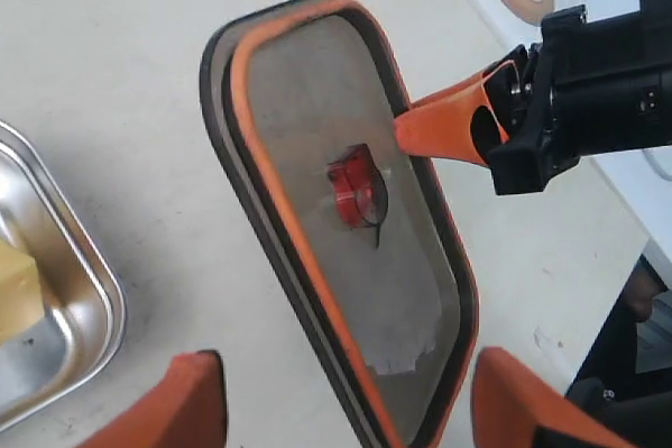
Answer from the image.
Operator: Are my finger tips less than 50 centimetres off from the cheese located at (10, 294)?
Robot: yep
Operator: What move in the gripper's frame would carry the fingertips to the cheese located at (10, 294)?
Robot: left 15.8 centimetres; down 4.2 centimetres; forward 13.6 centimetres
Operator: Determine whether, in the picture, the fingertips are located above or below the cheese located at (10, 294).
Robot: below
